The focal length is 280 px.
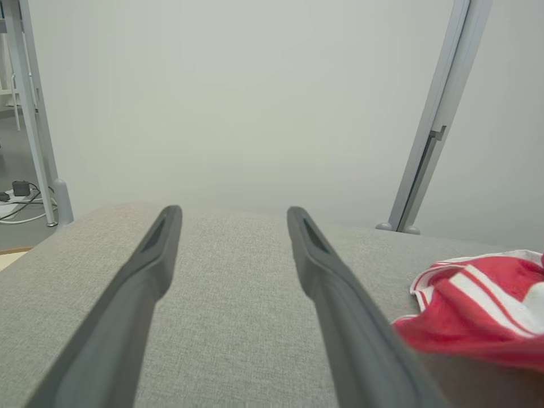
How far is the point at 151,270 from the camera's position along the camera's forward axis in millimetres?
72

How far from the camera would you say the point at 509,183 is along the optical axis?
693mm

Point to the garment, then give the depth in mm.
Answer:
(503, 300), 250 mm

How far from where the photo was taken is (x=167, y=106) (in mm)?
670

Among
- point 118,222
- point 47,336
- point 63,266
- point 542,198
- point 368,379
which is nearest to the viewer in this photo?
point 368,379

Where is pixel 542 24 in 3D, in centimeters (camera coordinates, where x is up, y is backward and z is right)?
(35.3, -55.4, 53.2)

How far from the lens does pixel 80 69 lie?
64.0 cm

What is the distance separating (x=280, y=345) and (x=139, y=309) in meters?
0.204

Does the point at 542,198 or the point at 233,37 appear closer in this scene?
the point at 233,37

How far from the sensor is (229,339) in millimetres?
240

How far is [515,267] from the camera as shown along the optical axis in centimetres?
30.0

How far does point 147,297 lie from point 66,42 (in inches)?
32.89

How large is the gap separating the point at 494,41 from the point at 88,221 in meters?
0.834

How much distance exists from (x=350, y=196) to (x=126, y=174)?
62.3 centimetres

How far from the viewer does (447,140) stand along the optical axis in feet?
2.178

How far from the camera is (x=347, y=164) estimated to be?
2.302 feet

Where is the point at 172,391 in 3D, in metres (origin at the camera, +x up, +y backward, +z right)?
(-0.138, -0.197, -0.073)

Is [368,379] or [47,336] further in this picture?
[47,336]
